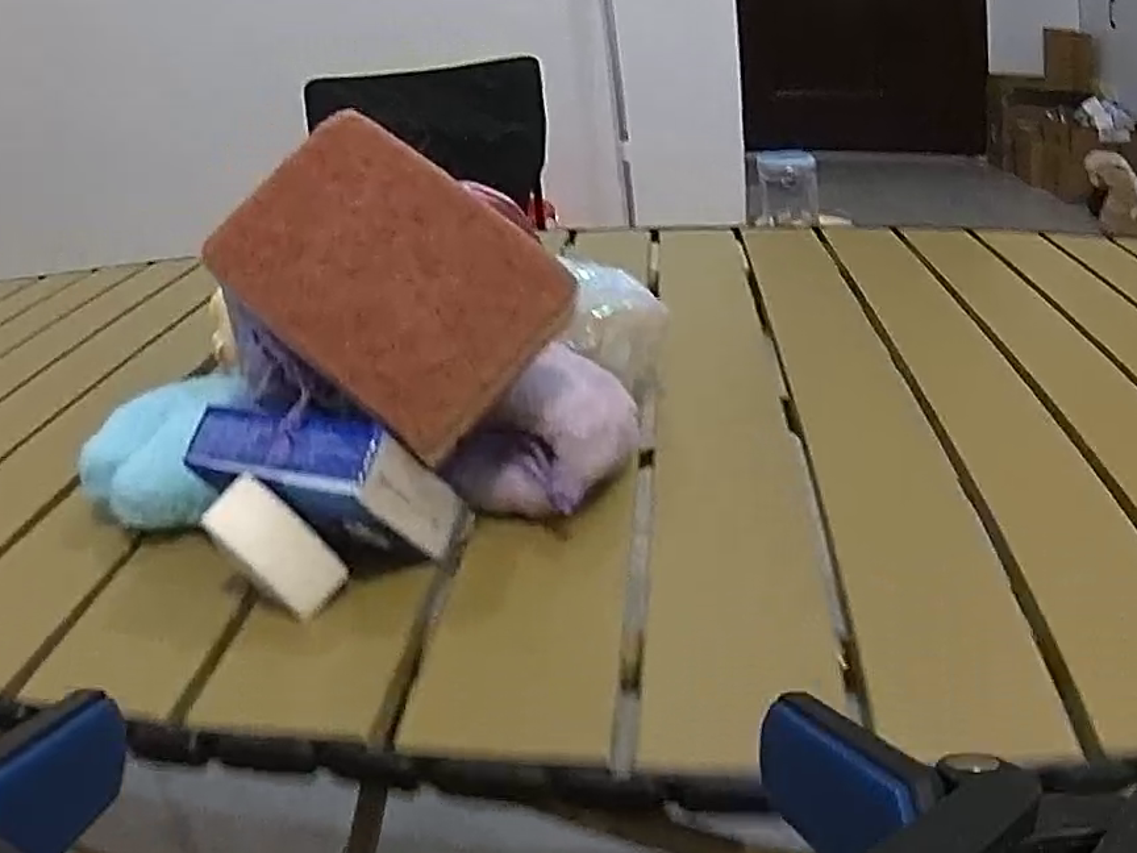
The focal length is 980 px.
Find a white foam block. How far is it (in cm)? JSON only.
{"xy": [277, 544], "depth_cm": 28.7}
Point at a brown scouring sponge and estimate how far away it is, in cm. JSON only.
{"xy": [392, 300], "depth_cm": 28.7}
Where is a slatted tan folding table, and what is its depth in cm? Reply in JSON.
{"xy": [971, 469], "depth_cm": 33.0}
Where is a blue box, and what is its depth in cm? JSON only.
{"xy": [320, 469], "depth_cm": 28.4}
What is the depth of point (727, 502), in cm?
33.3
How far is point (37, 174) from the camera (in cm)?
207.3
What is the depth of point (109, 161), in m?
2.025
